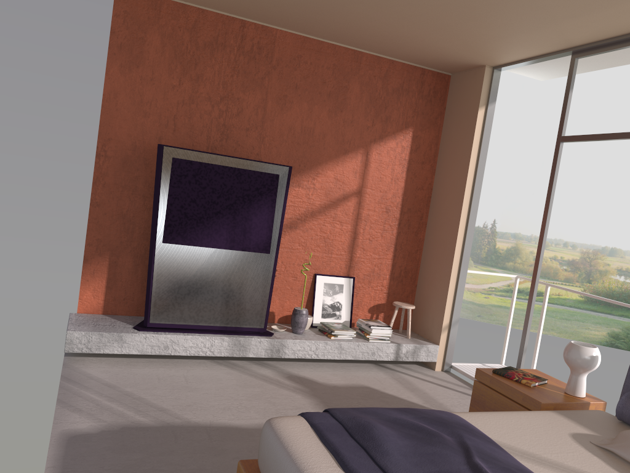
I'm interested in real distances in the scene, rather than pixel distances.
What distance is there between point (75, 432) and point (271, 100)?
3.36 meters

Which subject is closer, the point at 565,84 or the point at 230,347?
the point at 230,347

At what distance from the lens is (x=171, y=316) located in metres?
4.70

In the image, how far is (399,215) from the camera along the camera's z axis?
598 centimetres

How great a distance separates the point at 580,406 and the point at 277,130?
350cm

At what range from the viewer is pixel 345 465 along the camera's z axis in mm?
2136

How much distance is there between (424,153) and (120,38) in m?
3.25

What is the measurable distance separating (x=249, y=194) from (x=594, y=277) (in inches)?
759

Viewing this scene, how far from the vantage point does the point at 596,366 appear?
3.51 m

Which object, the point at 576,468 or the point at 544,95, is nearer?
the point at 576,468

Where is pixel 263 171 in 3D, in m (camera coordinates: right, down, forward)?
(-0.47, -0.59, 4.94)

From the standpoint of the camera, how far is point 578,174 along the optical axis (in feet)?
67.7

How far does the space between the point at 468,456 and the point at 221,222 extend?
3.08m

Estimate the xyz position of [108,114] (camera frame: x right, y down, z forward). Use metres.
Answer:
(-1.81, -1.06, 4.77)

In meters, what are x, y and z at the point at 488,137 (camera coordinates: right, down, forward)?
(1.77, -1.01, 5.55)

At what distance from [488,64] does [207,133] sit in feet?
9.39

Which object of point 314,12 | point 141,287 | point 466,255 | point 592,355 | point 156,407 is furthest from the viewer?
point 466,255

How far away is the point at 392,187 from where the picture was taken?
5898 millimetres

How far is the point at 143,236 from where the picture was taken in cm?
500

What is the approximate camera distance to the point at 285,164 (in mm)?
5422

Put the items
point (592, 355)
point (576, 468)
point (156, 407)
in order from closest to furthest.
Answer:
point (576, 468)
point (592, 355)
point (156, 407)

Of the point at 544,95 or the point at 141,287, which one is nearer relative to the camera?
the point at 141,287

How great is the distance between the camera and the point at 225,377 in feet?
15.1
